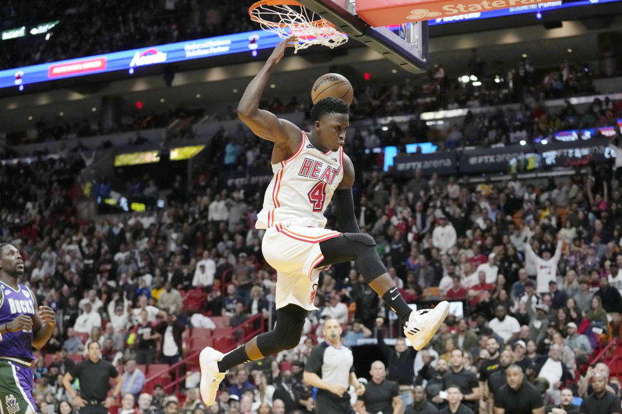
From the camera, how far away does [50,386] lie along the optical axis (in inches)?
658

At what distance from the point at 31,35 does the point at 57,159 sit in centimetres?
547

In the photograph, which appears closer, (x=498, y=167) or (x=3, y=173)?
(x=498, y=167)

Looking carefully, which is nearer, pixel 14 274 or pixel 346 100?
pixel 346 100

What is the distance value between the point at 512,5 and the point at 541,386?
719cm

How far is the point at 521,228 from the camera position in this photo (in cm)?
1811

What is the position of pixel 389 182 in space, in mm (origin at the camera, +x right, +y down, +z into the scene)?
(2114, -670, 23141)

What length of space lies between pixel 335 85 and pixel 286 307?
1.81 m

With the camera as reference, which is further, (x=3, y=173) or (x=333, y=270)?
(x=3, y=173)

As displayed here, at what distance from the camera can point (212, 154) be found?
30844mm

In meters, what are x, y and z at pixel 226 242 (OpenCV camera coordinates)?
(-2.15, 0.90, 21.89)

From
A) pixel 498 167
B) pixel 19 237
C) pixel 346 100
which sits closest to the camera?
pixel 346 100

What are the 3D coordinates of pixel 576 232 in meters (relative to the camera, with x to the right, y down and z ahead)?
(5.43, 0.52, 17.59)

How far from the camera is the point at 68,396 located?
1627cm

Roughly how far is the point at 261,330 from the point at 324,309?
87.6 inches

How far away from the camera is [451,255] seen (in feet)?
58.8

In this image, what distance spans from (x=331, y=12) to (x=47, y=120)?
33294 millimetres

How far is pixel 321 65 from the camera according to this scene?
29719 mm

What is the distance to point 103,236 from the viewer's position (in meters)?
25.3

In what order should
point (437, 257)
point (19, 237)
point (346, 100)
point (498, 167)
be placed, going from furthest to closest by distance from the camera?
point (19, 237) → point (498, 167) → point (437, 257) → point (346, 100)

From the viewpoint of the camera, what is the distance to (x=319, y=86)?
6.97 m

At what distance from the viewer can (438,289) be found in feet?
55.4

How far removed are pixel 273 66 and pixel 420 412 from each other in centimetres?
691
